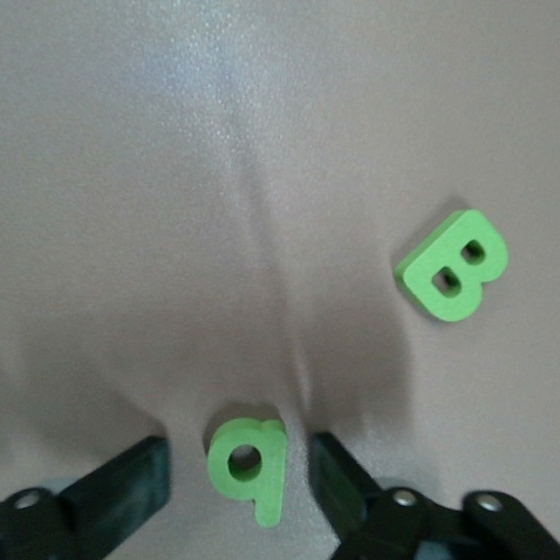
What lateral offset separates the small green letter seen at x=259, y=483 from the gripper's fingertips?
right 0.7 cm
